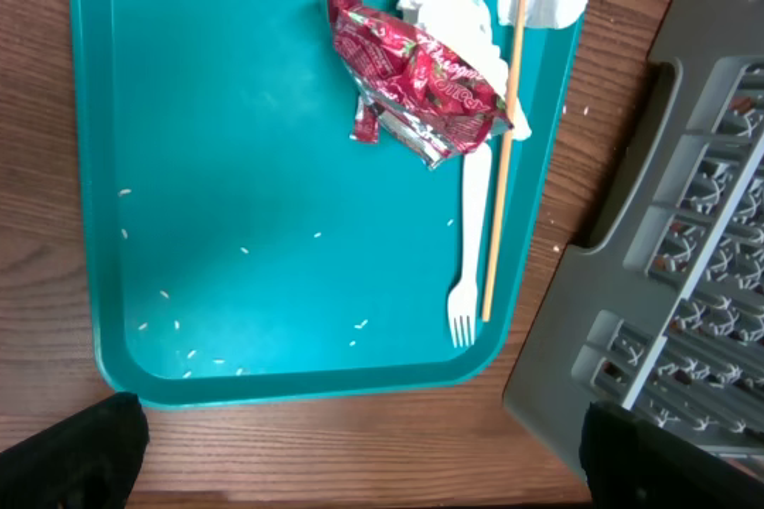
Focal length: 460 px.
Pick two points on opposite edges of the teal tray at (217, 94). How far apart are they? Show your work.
True size ≈ 30.1 cm
Edges: (82, 203), (538, 203)
Apparent size = 538 − 82 = 456 px
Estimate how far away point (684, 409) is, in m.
0.388
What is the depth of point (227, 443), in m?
0.352
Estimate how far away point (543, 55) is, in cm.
32.1
